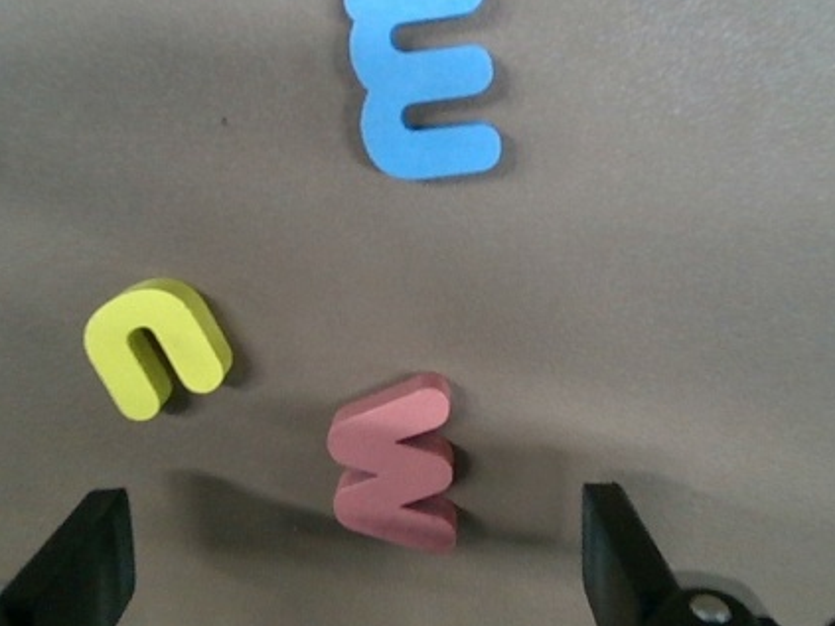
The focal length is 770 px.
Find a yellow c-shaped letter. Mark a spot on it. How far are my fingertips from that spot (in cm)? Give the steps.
Where the fingertips would meet: at (358, 496), depth: about 16.4 cm
Yellow c-shaped letter: at (164, 309), depth: about 14.5 cm
Ahead = object depth - fingertip depth = 14.5 - 16.4 = -1.9 cm
Right of the fingertips: about -3.5 cm
Down from the fingertips: about -4.3 cm
Total distance = sqrt(ahead^2 + right^2 + down^2) = sqrt((-1.9)^2 + (-3.5)^2 + (-4.3)^2) = 5.9 cm
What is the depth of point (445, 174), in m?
0.137
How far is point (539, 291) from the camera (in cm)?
14.8
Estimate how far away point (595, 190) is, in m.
0.143
